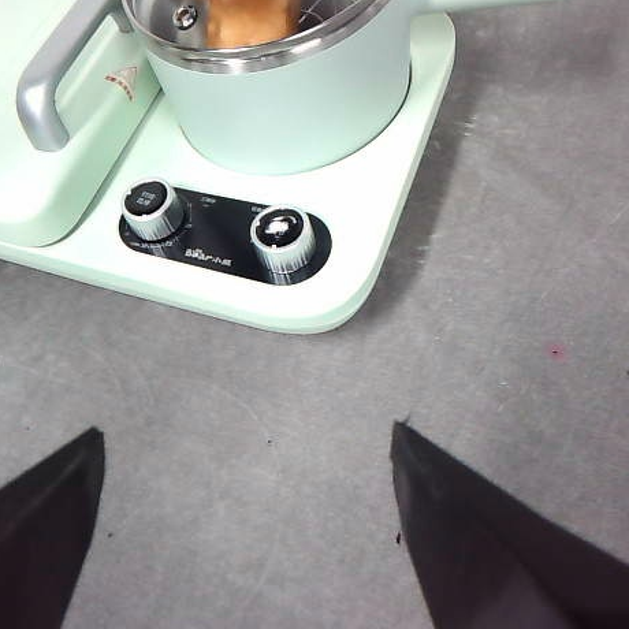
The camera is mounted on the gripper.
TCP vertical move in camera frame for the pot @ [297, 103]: Up
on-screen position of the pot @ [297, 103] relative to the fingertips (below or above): Above
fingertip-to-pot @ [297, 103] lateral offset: Right 27 mm
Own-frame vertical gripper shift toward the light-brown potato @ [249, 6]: Up
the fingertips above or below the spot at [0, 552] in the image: Above
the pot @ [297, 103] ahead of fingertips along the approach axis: 239 mm
